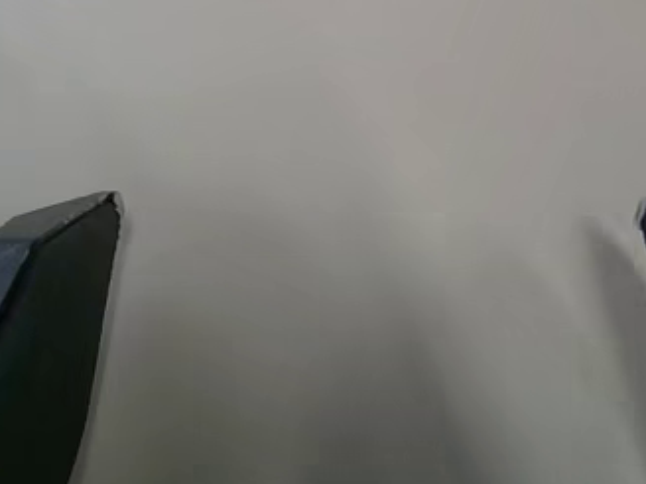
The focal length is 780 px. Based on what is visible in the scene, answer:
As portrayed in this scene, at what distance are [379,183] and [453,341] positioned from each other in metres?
0.029

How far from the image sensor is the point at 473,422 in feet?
0.332

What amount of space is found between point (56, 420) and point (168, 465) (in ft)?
0.066

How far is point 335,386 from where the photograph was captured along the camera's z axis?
0.102 meters

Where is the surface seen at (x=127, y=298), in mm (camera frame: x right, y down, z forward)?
(-26, 7, 105)

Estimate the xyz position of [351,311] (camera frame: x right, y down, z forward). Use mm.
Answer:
(4, 10, 109)

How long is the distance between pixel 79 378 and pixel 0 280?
1.6cm

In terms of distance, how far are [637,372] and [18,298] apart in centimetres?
8.0

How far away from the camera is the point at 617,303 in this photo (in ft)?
0.371

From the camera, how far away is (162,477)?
92 mm

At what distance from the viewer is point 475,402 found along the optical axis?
0.103 metres

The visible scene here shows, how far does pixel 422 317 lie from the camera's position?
0.360ft

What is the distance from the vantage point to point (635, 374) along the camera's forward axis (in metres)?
0.107

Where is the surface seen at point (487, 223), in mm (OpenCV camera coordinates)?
(25, -3, 120)

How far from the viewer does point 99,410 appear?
95mm

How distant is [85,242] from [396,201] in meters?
0.052

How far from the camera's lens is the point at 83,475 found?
0.091m

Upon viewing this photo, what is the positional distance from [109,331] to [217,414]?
0.060ft
